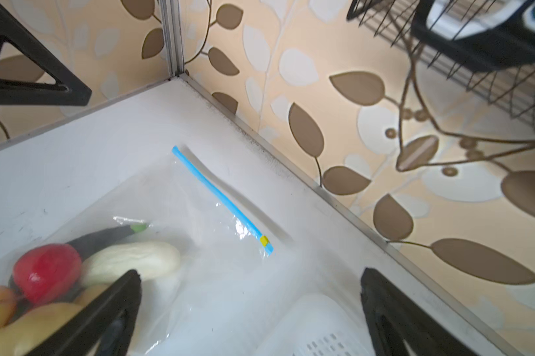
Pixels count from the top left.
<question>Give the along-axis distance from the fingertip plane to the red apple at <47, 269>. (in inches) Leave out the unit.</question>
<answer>4.3</answer>
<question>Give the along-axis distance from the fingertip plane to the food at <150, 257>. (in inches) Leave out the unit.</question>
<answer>5.9</answer>
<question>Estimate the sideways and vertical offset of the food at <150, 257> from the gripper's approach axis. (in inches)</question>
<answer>left by 5.3, then down by 6.4</answer>
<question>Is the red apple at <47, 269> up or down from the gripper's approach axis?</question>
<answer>down</answer>
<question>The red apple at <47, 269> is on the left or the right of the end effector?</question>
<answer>left</answer>
